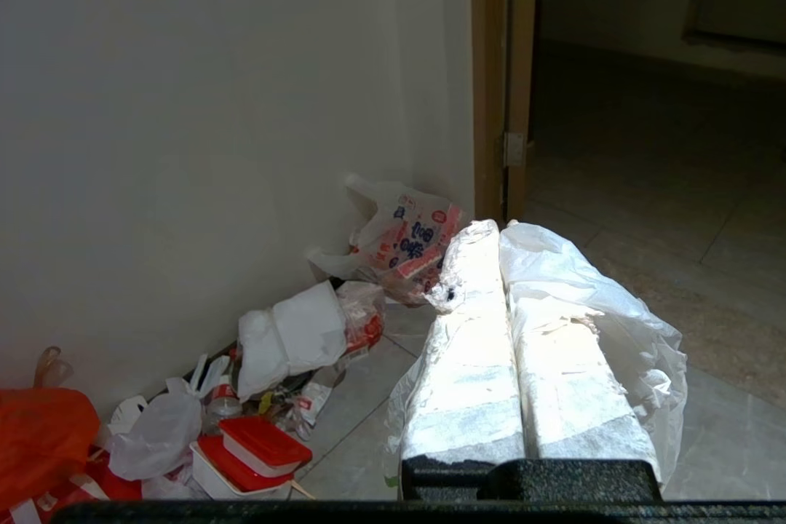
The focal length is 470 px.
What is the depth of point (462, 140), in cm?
119.8
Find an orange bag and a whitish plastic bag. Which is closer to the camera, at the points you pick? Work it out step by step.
Orange bag: at (46, 421), depth ≈ 69.5 cm
Whitish plastic bag: at (402, 241), depth ≈ 113.9 cm
Comparison: 69.5 < 113.9
Closer to the camera: orange bag
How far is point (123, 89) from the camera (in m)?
0.732
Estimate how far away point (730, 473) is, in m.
0.863
